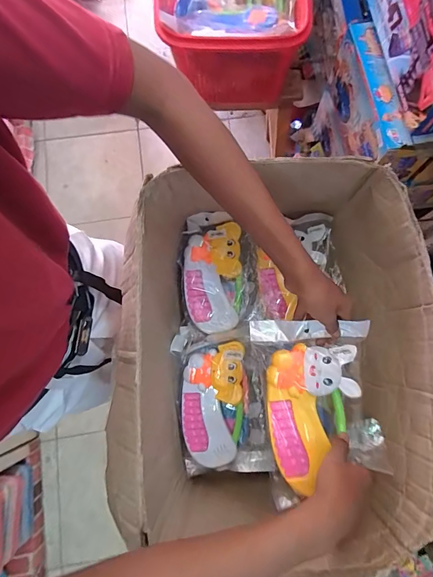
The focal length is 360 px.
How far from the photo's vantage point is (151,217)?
1.595 ft

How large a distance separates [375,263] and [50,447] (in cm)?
126.7

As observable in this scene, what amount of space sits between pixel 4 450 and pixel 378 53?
1390 mm

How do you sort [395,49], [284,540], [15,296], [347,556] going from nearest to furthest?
[15,296], [284,540], [347,556], [395,49]

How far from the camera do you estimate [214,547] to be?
0.33 metres

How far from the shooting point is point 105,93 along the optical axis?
0.874 ft

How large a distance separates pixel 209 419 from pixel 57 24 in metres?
0.56

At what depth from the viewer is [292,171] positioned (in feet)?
1.46

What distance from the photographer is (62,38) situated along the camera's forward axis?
0.772 ft

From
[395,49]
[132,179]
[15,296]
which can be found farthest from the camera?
[132,179]

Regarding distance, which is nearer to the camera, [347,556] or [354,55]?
[347,556]

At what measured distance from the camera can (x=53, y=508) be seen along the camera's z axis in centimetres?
127.4

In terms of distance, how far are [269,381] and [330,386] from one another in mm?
81

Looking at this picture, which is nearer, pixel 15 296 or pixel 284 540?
pixel 15 296

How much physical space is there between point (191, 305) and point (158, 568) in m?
0.38

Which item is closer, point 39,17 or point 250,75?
point 39,17

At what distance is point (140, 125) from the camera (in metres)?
1.46

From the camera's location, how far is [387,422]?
0.53 metres

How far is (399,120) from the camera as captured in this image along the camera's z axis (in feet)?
1.88

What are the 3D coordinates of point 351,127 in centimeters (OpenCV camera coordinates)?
(28.2, -33.6, 69.6)

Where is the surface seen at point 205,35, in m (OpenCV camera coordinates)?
(-0.016, -0.455, 0.605)

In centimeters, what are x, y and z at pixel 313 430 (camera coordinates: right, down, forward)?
(13.0, 17.9, 47.5)

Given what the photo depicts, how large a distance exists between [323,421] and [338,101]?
0.65 m
